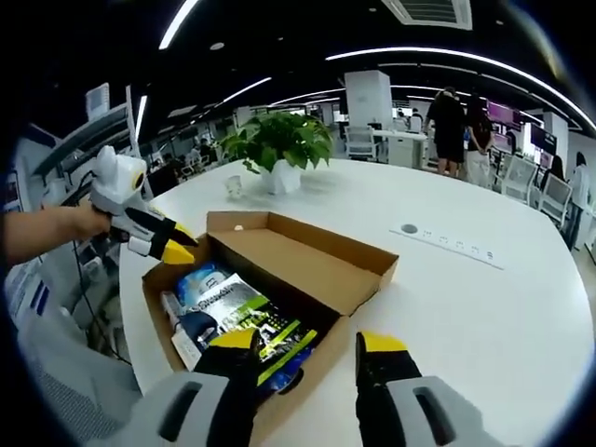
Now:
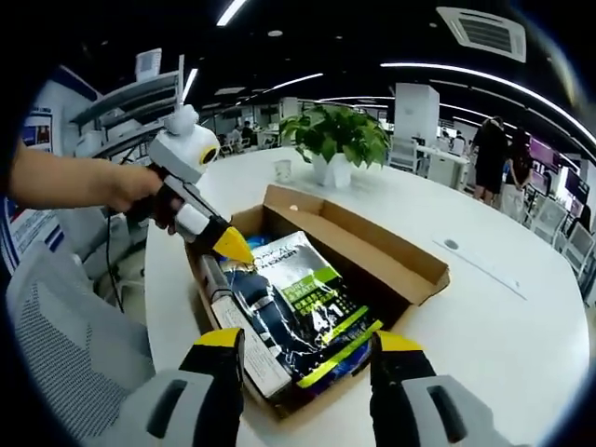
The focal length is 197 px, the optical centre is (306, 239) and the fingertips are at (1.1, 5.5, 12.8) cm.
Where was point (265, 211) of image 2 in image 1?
[210, 239]
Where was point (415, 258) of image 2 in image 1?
[363, 255]
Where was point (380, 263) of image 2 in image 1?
[323, 269]
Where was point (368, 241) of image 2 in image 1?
[315, 247]
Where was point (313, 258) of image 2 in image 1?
[246, 291]
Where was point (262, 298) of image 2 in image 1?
[207, 329]
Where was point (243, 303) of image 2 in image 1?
[193, 334]
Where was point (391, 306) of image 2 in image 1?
[324, 317]
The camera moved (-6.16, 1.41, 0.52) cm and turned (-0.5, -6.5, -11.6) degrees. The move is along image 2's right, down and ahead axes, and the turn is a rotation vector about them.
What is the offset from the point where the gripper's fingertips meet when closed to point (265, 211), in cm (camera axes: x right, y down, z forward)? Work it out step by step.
Match in image 1: (210, 239)
Lens distortion: too large to triangulate
Estimated depth ~ 34.4 cm
Right of the camera = (x - centre x) * depth / focal length = (265 - 306) * 34.4 / 197 = -7.2 cm
Down from the camera = (y - centre y) * depth / focal length = (211 - 239) * 34.4 / 197 = -4.9 cm
From the fingertips = (right, down, depth) - fingertips = (-7.2, -4.9, 34.4) - (1.1, 5.5, 12.8) = (-8.3, -10.4, 21.6) cm
Between the fingers? no
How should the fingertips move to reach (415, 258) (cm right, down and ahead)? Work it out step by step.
Match in image 1: (363, 255)
Lens distortion: too large to triangulate
Estimated depth ~ 29.5 cm
Right of the camera ~ 18.4 cm
Down from the camera ~ 3.2 cm
From the fingertips = (right, down, depth) - fingertips = (18.4, 3.2, 29.5) - (1.1, 5.5, 12.8) = (17.3, -2.3, 16.7) cm
Between the fingers? no
